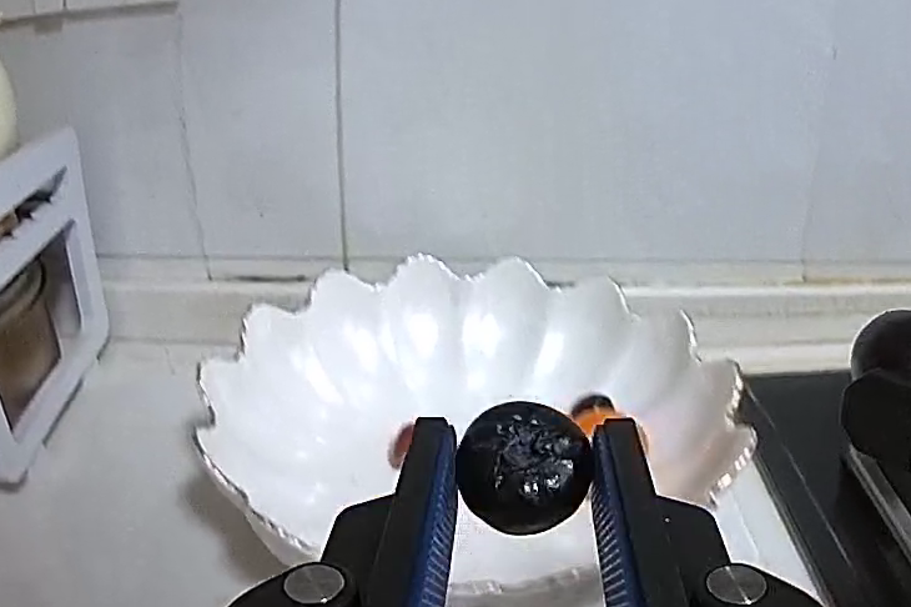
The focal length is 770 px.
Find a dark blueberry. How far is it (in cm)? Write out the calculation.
Pixel: (521, 457)
Opposite edges: (524, 402), (524, 533)
Size in the image = 533 - 402 = 131 px
Physical size: about 2.2 cm
Depth = focal length * physical size / size in the image = 770 * 2.2 / 131 = 12.9 cm
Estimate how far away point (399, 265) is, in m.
0.506
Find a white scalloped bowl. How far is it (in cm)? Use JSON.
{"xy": [320, 385], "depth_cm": 44.2}
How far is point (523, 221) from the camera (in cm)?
53.3
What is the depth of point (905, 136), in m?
0.526
